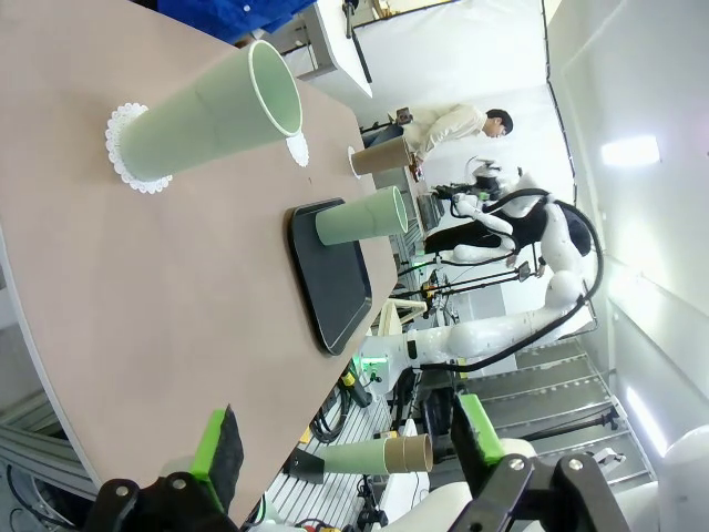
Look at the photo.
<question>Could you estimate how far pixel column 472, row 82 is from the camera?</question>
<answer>about 362.2 centimeters</answer>
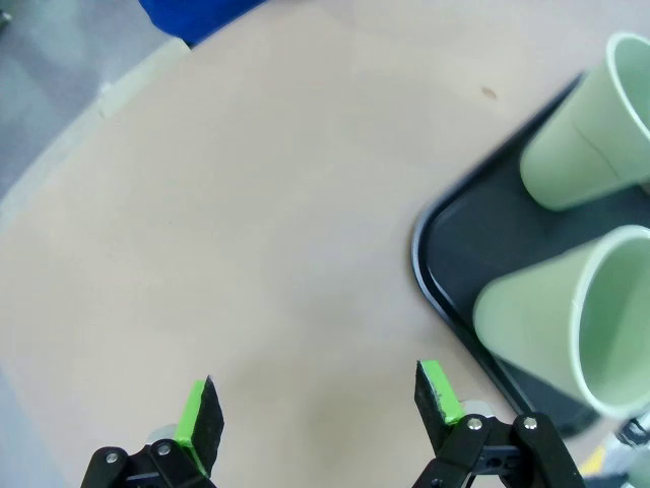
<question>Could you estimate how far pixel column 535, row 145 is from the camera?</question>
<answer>about 24.7 centimeters</answer>
